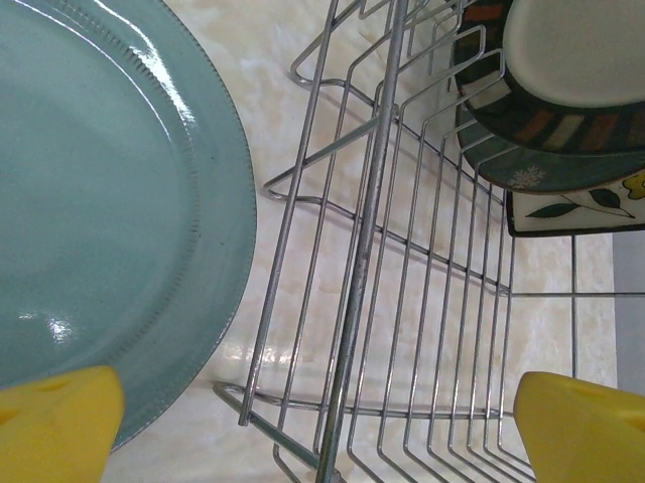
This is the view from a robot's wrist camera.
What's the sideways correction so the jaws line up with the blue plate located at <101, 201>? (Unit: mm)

left 94 millimetres

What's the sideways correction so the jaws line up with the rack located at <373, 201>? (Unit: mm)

right 17 millimetres

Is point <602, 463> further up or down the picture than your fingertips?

down

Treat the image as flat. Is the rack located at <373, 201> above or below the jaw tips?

above

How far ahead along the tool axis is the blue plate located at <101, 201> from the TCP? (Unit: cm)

roughly 9.1 centimetres

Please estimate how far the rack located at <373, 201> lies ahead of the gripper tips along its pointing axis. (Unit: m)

roughly 0.049 metres

